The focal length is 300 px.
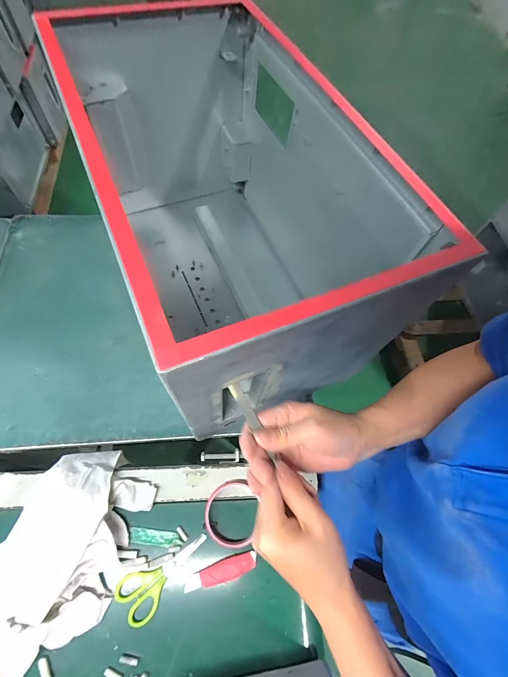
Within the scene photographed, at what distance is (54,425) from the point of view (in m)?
0.47

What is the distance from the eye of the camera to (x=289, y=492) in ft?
0.76

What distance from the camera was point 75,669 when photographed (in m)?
0.33

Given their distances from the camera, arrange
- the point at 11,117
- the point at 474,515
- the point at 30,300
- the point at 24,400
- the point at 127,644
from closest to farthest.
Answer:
the point at 474,515 < the point at 127,644 < the point at 24,400 < the point at 30,300 < the point at 11,117

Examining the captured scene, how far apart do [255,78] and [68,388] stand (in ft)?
2.00

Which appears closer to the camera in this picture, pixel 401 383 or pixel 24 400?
pixel 401 383

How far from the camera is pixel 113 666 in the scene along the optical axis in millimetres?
335

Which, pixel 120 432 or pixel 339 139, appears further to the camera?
pixel 120 432

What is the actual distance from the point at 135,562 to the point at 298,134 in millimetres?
659

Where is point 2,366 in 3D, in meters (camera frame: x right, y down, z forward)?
(-0.436, 0.050, 0.501)

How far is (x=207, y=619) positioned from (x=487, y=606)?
1.156 ft

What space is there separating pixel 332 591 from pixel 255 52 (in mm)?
690

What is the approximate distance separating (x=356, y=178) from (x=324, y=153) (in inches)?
3.27

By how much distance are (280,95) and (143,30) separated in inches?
8.84

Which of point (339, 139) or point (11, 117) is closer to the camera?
point (339, 139)

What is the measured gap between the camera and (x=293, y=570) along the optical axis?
0.20 m

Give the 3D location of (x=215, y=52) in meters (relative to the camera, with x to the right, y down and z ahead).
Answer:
(-0.066, -0.473, 0.529)

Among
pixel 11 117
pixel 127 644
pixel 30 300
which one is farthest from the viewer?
pixel 11 117

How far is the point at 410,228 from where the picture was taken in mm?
336

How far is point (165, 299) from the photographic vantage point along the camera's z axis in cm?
58.3

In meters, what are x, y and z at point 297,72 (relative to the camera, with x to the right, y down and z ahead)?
(0.057, -0.354, 0.426)

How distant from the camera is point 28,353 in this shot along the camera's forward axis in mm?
514

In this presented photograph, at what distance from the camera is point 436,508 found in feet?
0.69
